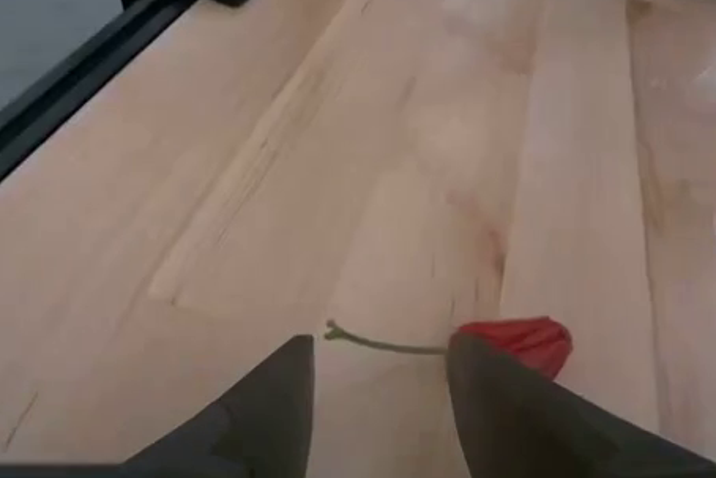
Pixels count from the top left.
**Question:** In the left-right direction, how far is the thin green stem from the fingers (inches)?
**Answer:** left by 0.5

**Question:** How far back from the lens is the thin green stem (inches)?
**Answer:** 5.3

